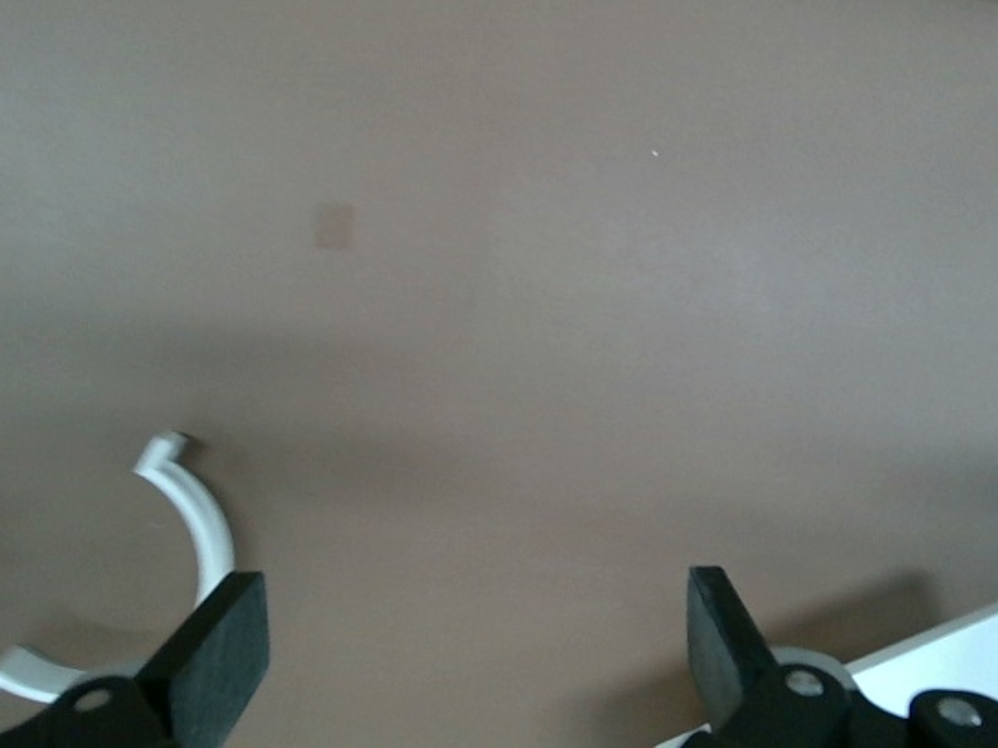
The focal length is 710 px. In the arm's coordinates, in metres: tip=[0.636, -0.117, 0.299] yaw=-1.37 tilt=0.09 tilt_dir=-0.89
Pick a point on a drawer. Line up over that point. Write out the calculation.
Drawer: pixel (989, 666)
Where the gripper would land: (474, 388)
Offset right in the picture: about 0.309 m
Offset up in the picture: about -0.171 m
Picture right, in the arm's axes = (cos(yaw), sin(yaw)) = (cos(-1.37), sin(-1.37)) = (0.199, -0.980)
Picture up, in the arm's axes = (-sin(yaw), cos(yaw)) = (0.980, 0.199)
Move = offset right * picture right + offset up * picture up = 0.309 * (0.199, -0.980) + (-0.171) * (0.980, 0.199) = (-0.106, -0.337) m
Target = tip + move = (0.636, -0.117) + (-0.106, -0.337) = (0.530, -0.454) m
Length of the move = sqrt((-0.106)^2 + (-0.337)^2) = 0.353 m
Lined up before moving (within 0.02 m)? 0.353 >= 0.02, so no
